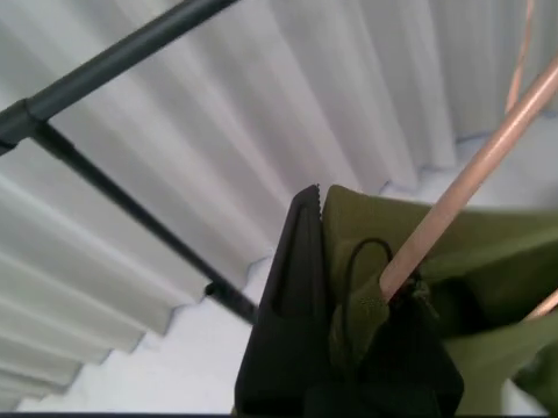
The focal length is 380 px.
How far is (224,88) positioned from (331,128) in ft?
1.22

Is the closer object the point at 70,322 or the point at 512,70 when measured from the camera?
the point at 512,70

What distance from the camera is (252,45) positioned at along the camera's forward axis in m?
1.01

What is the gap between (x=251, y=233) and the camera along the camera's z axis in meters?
1.48

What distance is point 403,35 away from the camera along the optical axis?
3.537 ft

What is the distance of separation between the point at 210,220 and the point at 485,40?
1.09m

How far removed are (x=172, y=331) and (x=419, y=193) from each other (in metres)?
1.16

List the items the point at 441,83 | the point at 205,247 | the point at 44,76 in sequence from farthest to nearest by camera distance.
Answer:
1. the point at 205,247
2. the point at 441,83
3. the point at 44,76

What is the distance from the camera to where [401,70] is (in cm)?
115.2

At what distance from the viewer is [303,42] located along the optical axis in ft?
3.37

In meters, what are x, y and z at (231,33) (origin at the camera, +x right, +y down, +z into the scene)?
(-0.120, -0.453, 0.972)

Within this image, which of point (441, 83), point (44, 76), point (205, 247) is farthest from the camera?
point (205, 247)

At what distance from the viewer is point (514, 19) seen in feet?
3.76

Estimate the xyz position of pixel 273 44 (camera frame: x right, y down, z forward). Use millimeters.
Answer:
(-13, -440, 1008)

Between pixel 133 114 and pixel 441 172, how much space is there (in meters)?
1.13

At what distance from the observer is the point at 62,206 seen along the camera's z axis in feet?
3.78

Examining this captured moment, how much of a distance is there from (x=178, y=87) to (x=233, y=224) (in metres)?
0.57

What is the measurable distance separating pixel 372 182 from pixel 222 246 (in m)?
0.64

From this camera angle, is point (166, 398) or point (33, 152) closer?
point (33, 152)

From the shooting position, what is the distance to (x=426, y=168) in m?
1.51

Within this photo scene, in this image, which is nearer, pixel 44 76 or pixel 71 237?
pixel 44 76

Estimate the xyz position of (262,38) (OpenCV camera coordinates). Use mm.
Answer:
(-43, -448, 993)

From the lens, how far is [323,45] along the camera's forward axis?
1.05m
